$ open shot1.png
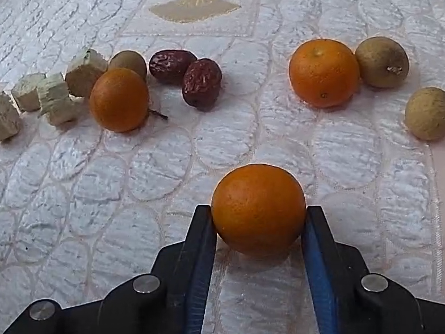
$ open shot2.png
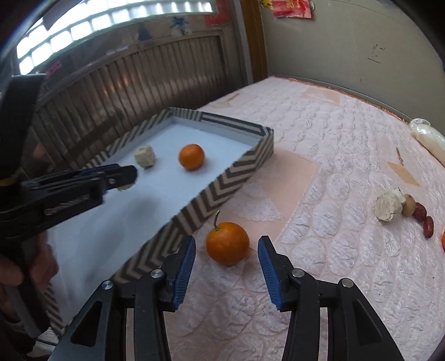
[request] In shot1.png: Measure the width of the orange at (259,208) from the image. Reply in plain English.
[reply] Somewhere near 0.031 m.
